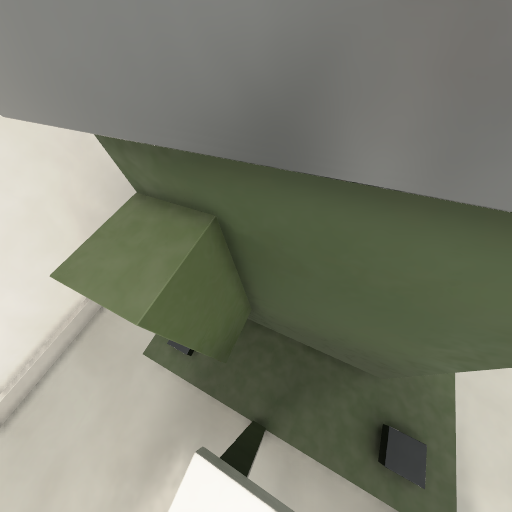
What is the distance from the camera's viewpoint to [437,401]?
686 mm

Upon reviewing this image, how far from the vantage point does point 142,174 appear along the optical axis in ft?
1.030

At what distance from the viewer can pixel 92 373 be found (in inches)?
38.16

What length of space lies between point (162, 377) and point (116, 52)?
3.642 feet

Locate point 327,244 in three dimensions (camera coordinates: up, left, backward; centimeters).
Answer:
(1.4, -9.0, -26.0)

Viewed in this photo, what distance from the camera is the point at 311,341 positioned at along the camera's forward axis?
2.303 ft

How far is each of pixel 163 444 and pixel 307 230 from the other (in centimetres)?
102.9

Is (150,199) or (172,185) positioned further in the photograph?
(150,199)

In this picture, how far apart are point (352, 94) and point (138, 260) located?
0.977ft

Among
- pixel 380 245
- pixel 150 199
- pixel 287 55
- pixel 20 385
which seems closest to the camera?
pixel 287 55

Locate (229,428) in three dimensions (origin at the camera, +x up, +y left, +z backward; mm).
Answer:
(-673, 103, -808)

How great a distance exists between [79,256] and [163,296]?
15.3 centimetres

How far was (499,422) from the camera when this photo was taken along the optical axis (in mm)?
737

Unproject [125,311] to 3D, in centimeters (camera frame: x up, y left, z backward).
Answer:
(-6.6, 15.6, -24.7)

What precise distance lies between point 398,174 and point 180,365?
0.951m

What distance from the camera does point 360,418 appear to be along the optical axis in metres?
0.684

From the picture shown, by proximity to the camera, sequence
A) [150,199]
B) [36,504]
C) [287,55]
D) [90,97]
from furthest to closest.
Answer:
1. [36,504]
2. [150,199]
3. [90,97]
4. [287,55]

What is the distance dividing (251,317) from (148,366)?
57.4cm

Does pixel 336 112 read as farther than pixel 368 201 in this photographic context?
No

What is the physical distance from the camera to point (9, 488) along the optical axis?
782 mm

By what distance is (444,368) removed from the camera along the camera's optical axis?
412 millimetres

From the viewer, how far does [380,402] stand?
700mm

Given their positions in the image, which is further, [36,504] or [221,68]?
[36,504]
